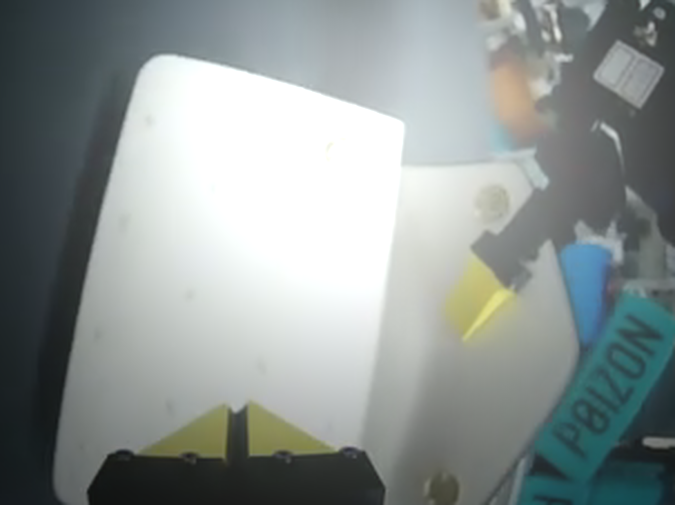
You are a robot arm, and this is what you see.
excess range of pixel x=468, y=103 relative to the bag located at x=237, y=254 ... 0.394 metres
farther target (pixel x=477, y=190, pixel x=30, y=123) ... Pixel x=477, y=190
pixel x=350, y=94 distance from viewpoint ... 0.375 metres
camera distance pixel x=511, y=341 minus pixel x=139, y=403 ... 0.049 metres
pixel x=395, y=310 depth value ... 0.249 metres
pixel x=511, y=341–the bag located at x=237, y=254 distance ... 0.135 metres
